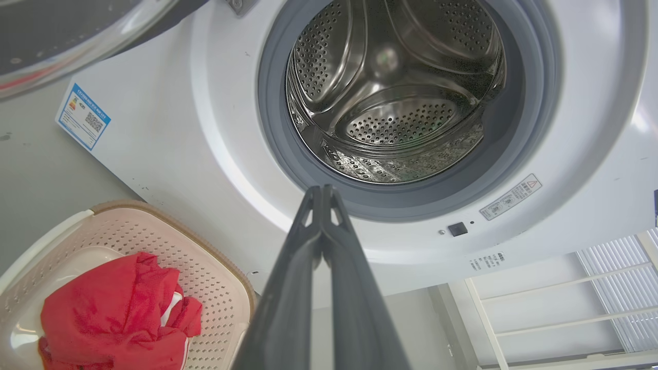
what is distance of the drum at <396, 97> to the camera
A. 67 cm B. 43 cm C. 28 cm
A

Camera-wise, the surface at <145, 227> or the surface at <137, 15>, which is closer?
A. the surface at <137, 15> B. the surface at <145, 227>
A

I'm wondering how far the surface at <145, 227> is from the drum at <396, 97>.
A. 177 cm B. 62 cm C. 105 cm D. 36 cm
B

